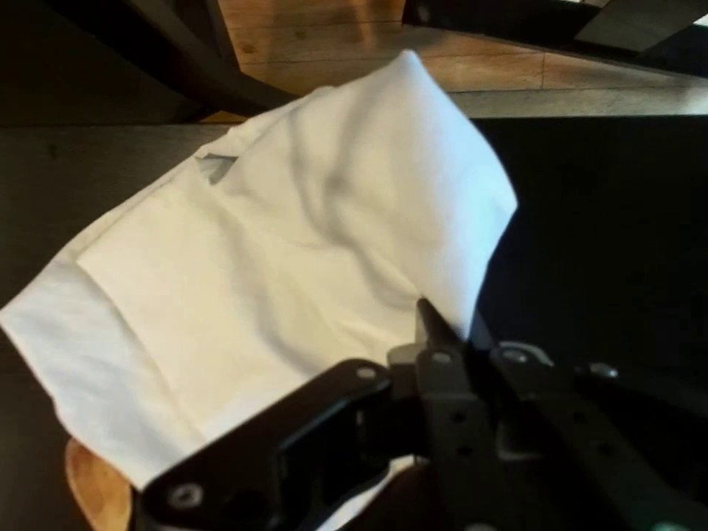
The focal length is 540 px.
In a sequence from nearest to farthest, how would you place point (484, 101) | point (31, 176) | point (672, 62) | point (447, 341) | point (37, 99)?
point (447, 341)
point (31, 176)
point (37, 99)
point (672, 62)
point (484, 101)

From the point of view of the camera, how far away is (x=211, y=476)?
89 millimetres

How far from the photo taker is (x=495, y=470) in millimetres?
83

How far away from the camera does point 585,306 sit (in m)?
0.310

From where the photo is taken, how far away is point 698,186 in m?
0.288

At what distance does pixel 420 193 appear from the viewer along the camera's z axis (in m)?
0.159

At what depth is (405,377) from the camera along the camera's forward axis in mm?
128

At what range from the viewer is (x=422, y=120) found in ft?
0.516

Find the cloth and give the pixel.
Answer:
(276, 250)

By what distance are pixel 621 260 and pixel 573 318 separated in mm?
42

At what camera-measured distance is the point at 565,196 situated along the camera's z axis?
0.987 ft

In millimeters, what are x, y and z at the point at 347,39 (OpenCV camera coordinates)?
(-13, -444, 1065)

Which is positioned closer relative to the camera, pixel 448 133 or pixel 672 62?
pixel 448 133

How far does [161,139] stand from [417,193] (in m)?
0.232

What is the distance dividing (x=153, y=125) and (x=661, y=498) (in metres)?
0.331

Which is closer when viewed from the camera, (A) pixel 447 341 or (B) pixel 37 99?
(A) pixel 447 341

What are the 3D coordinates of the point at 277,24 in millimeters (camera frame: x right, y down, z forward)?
(-154, -484, 1089)

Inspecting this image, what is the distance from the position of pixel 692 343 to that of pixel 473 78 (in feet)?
2.699
